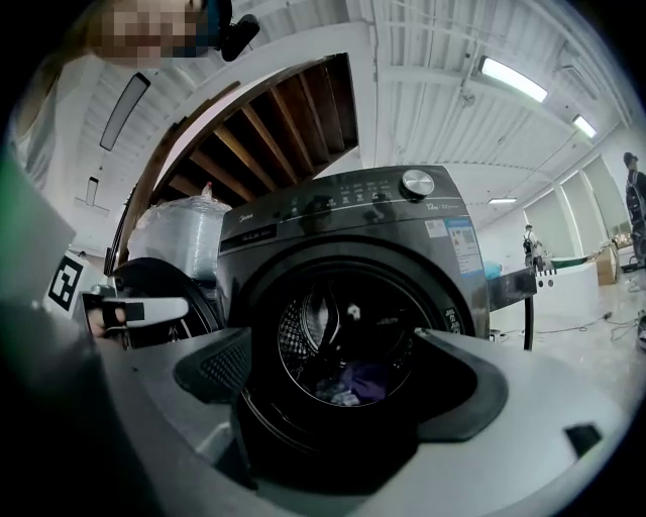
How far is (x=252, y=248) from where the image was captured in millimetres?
310

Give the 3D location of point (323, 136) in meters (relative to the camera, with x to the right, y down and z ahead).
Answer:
(-0.039, -1.396, 1.517)

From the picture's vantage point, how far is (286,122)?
111.3cm

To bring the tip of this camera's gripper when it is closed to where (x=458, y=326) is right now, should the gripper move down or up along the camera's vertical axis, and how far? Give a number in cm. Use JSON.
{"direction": "down", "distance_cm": 6.6}

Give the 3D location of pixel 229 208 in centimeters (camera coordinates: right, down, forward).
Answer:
(-53.2, -26.2, 73.5)

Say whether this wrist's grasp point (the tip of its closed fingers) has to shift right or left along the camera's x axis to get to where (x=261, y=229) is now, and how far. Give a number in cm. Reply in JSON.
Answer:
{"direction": "left", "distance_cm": 13.4}

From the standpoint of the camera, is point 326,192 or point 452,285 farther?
point 326,192

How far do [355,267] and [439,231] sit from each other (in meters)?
0.16

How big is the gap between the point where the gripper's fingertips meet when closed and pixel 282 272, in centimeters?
19.9

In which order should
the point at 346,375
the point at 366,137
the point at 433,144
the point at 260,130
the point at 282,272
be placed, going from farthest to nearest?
the point at 433,144
the point at 366,137
the point at 260,130
the point at 346,375
the point at 282,272

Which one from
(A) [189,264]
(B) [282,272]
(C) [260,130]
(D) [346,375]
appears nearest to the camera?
(B) [282,272]

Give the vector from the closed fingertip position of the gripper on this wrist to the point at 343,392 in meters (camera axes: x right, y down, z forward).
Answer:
(0.050, 0.298, 0.210)

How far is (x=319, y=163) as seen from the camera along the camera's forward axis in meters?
1.87

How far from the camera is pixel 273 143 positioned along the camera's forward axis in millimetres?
1256

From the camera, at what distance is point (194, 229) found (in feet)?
1.71

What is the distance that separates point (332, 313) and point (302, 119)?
174.2 centimetres

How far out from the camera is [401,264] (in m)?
0.24

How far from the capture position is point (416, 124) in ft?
5.05

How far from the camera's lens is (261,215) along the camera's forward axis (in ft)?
1.06

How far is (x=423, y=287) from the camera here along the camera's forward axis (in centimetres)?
22.8

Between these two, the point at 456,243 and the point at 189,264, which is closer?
the point at 456,243

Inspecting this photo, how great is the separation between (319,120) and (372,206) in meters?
1.77

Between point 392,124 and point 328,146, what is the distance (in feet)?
3.07

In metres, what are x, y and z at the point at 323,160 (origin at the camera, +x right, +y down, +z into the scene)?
(-0.044, -1.268, 1.817)

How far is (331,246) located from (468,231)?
259 millimetres

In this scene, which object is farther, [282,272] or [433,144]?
[433,144]

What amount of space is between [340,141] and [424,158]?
163.8cm
